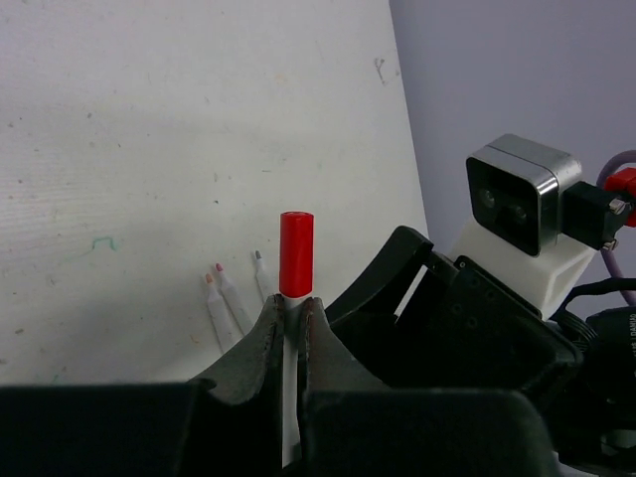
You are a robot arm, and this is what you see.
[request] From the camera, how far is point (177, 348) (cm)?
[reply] 27.4 cm
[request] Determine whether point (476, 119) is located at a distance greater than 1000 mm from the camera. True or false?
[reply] false
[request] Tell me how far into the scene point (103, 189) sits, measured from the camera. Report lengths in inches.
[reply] 9.7 in
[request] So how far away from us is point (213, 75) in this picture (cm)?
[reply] 33.0 cm
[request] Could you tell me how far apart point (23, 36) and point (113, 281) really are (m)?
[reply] 0.149 m
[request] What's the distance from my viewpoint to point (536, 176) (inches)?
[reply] 5.8 in
